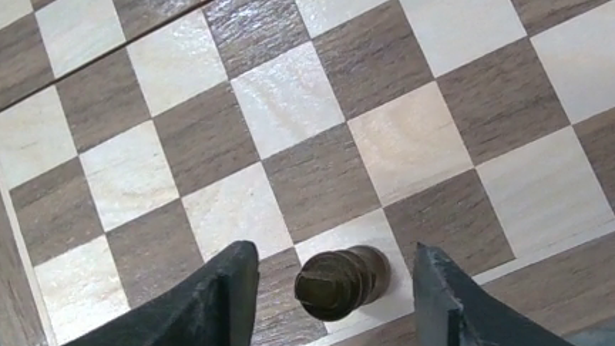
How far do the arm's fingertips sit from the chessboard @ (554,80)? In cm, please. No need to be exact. 9 cm
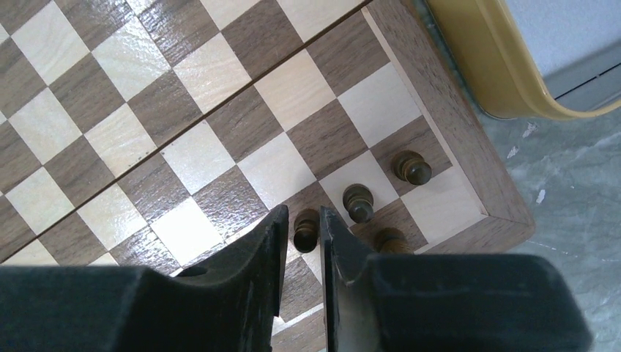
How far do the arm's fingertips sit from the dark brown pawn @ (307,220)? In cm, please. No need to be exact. 1 cm
